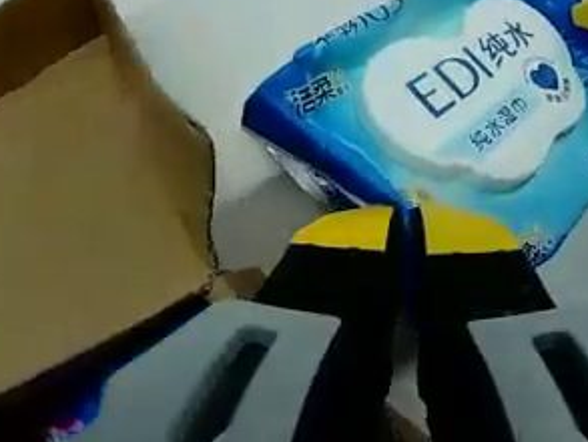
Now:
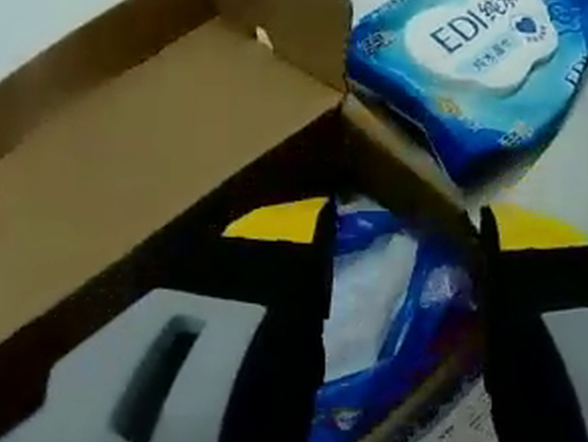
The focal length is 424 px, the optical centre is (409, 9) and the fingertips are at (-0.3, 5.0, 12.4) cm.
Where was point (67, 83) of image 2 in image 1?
out of view
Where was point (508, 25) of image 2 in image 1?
[521, 74]
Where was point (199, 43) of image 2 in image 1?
[81, 71]
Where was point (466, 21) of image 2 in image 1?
[461, 64]
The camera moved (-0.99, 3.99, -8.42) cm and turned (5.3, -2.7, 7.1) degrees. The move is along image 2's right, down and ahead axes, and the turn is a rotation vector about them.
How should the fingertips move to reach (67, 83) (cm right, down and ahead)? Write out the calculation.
In image 1: out of view, so can't triangulate
Estimated depth ≈ 19.4 cm
Right of the camera ≈ -21.0 cm
Down from the camera ≈ 4.5 cm
Offset = (right, down, depth) - fingertips = (-21.0, 4.5, 19.4) - (-0.3, 5.0, 12.4) = (-20.7, -0.5, 7.0) cm
If I closed now, would that point be between the fingertips? no
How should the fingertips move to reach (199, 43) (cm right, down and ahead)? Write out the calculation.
In image 1: (81, 71)
Lens distortion: too large to triangulate
Estimated depth ≈ 23.2 cm
Right of the camera ≈ -12.6 cm
Down from the camera ≈ 2.0 cm
Offset = (right, down, depth) - fingertips = (-12.6, 2.0, 23.2) - (-0.3, 5.0, 12.4) = (-12.3, -3.0, 10.8) cm
If I closed now, would that point be between the fingertips? no
